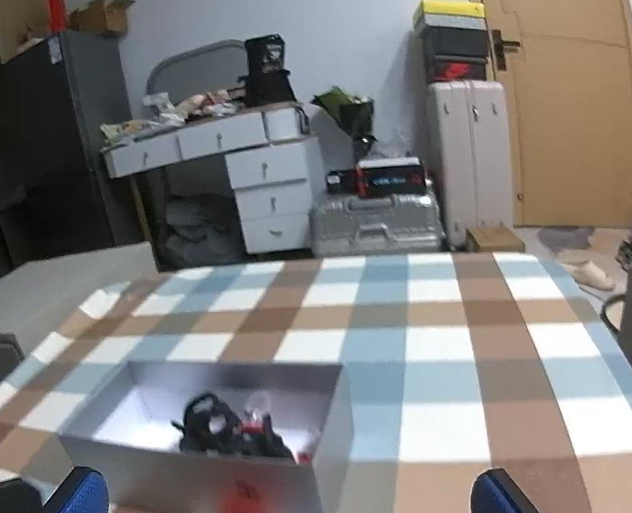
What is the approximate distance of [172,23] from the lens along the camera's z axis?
2066mm

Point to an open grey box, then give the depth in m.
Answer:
(208, 483), 0.213 m

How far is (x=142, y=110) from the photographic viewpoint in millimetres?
2256

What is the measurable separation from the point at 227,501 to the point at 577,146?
92.09 inches

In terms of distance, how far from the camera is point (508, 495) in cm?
8.4

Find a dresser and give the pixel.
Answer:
[236, 164]

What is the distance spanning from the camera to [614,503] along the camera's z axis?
19.0 centimetres

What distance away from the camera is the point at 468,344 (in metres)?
0.389

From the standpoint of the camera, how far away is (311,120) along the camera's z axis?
2.093m

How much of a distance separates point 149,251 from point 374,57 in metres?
1.654

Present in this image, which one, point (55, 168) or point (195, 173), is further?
point (195, 173)

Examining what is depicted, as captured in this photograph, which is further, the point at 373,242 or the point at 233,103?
the point at 233,103

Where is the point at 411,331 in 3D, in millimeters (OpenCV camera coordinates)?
(96, 74, 427)

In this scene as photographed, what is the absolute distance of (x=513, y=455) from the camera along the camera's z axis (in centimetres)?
24.9

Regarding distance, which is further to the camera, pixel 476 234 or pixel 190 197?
pixel 190 197

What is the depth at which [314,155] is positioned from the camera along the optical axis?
6.455 ft

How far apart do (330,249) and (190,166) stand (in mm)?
1089

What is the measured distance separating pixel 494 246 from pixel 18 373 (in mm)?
1395

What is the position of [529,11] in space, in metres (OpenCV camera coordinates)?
(1.051, -1.278, 1.752)
